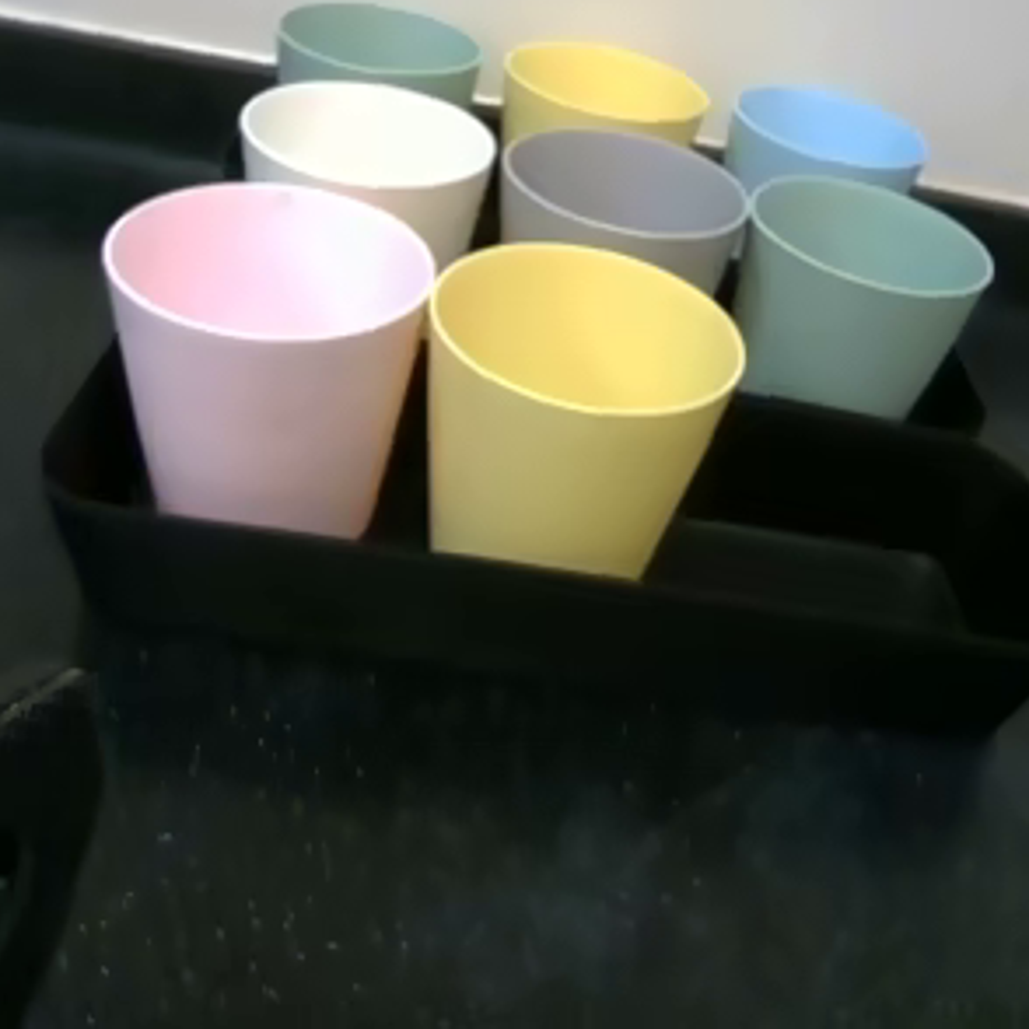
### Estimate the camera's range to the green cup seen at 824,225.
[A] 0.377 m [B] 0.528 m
A

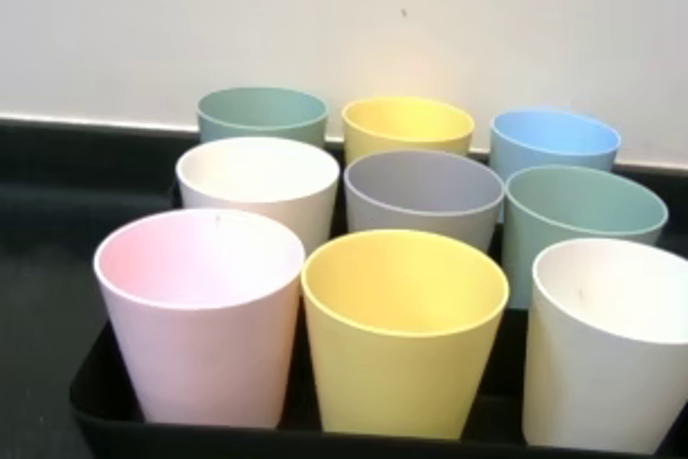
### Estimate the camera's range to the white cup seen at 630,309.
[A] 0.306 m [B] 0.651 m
A

